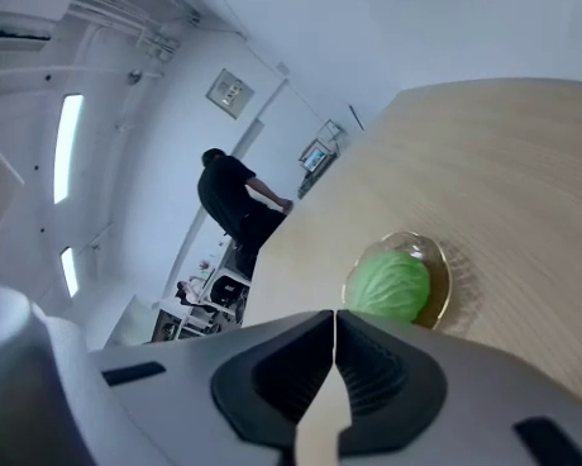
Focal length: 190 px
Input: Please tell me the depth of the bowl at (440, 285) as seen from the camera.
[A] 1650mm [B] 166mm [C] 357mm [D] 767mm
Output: B
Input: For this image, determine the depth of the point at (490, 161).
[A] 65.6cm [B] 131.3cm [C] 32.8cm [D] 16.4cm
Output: D
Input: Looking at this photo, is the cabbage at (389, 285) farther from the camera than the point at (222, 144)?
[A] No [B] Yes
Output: A
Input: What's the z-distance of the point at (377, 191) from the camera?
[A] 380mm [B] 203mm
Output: A
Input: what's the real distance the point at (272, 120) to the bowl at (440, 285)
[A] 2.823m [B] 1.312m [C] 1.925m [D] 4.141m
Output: A
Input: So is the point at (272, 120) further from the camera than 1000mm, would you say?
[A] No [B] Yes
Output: B
